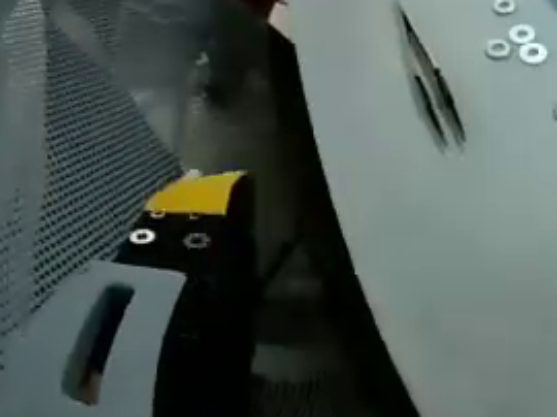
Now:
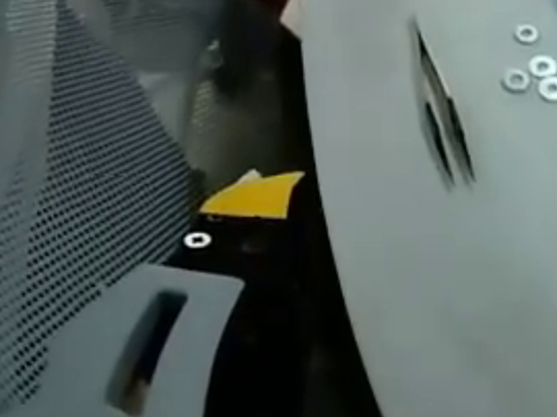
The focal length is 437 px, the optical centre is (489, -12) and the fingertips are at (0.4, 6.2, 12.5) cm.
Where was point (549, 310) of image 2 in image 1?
[550, 262]
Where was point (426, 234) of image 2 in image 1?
[424, 199]
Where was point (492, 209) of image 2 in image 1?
[486, 169]
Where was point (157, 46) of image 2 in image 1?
[148, 60]
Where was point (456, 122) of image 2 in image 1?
[444, 90]
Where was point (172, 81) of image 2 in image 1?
[164, 93]
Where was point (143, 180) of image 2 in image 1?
[141, 190]
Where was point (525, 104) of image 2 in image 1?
[508, 69]
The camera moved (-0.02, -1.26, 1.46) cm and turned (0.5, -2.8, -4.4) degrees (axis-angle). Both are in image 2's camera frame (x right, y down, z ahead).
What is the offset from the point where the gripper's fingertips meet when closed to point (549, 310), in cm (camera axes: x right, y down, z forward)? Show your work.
Same point in image 1: (550, 262)
Lens distortion: too large to triangulate
Depth ≈ 13.6 cm
Right of the camera ≈ 2.4 cm
Down from the camera ≈ 12.6 cm
Offset = (right, down, depth) - fingertips = (2.4, 12.6, 13.6) - (0.4, 6.2, 12.5) = (2.0, 6.4, 1.1) cm
Between the fingers? no
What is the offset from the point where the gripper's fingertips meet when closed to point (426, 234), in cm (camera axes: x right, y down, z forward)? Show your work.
Same point in image 1: (424, 199)
Lens distortion: too large to triangulate
Depth ≈ 16.5 cm
Right of the camera ≈ -2.7 cm
Down from the camera ≈ 10.5 cm
Offset = (right, down, depth) - fingertips = (-2.7, 10.5, 16.5) - (0.4, 6.2, 12.5) = (-3.1, 4.3, 4.0) cm
Between the fingers? no
